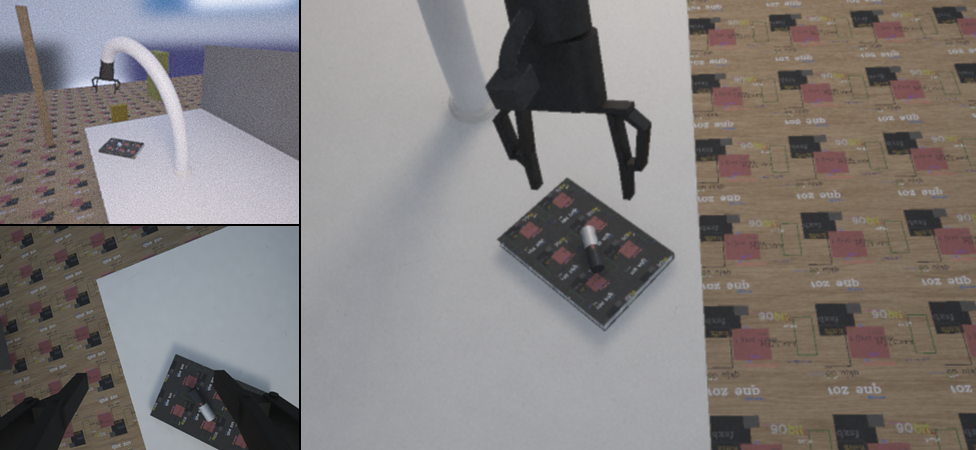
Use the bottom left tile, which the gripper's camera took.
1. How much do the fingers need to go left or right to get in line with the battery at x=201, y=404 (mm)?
109mm right
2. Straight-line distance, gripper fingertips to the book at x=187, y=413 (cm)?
31.8cm
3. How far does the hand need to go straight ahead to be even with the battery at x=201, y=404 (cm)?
21.0cm
